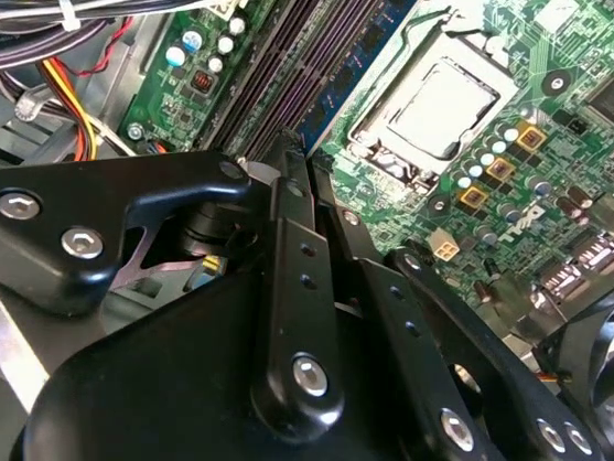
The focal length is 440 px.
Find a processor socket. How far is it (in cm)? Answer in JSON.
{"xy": [446, 94], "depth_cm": 18.6}
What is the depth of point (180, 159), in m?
0.105
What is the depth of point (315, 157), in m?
0.158
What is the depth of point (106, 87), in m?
0.197
